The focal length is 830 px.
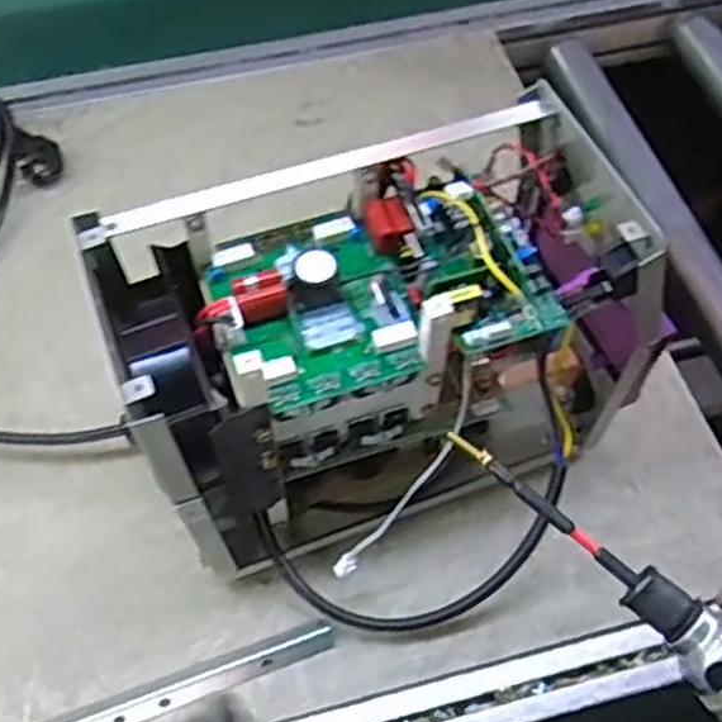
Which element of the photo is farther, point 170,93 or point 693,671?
point 170,93

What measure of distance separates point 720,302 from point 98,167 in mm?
569

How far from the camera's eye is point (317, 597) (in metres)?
0.537

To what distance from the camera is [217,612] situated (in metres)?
0.561

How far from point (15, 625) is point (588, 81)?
2.450 feet

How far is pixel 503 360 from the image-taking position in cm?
55.0

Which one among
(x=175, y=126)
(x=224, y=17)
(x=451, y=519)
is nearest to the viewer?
(x=451, y=519)

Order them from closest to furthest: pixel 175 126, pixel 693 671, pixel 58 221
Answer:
pixel 693 671 → pixel 58 221 → pixel 175 126

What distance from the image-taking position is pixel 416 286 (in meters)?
0.457

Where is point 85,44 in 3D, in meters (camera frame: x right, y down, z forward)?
(-0.315, -0.360, 0.958)

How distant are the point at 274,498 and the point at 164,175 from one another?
39.0 centimetres

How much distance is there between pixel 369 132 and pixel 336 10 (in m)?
0.351

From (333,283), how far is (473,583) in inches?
9.58

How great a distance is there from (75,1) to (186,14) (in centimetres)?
13.3

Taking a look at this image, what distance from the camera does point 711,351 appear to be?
0.728 metres

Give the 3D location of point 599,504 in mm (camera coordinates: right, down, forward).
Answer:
(172, 104, 601)

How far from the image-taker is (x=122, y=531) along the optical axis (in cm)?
57.9

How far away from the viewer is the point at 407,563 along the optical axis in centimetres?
57.6

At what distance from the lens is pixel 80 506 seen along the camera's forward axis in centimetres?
58.8

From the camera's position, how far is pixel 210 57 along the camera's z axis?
2.910 feet

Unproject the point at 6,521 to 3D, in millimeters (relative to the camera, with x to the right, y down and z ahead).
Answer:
(-252, 114, 585)

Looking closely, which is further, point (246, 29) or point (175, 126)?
point (246, 29)

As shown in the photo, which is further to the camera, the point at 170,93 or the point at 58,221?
the point at 170,93
